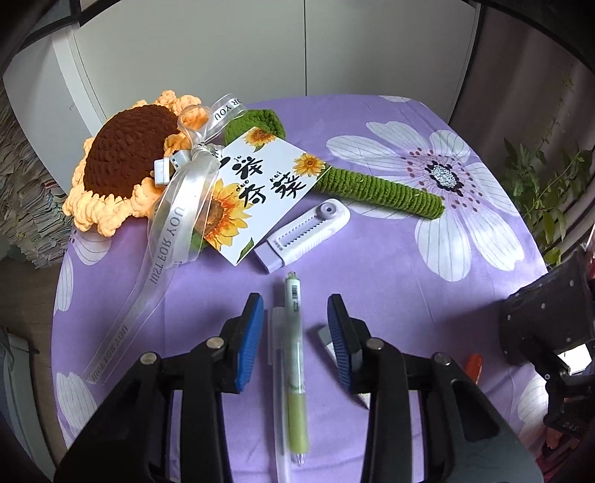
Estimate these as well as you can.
please estimate depth for the sunflower card at x=257, y=189
Measure in inches. No need to be exact. Leave out the unit.

7

Compare the counter at x=390, y=282 with the white ribbon at x=164, y=245: which one is closer to the camera?

white ribbon

Which of the green pen at x=295, y=357 and the crocheted sunflower at x=123, y=162 is the camera farther from?

crocheted sunflower

hey which is further back, pixel x=367, y=251 or pixel x=337, y=382

pixel x=367, y=251

Find the depth of pixel x=206, y=249. Measure in inches. No need to be exact. Leave out the unit.

7

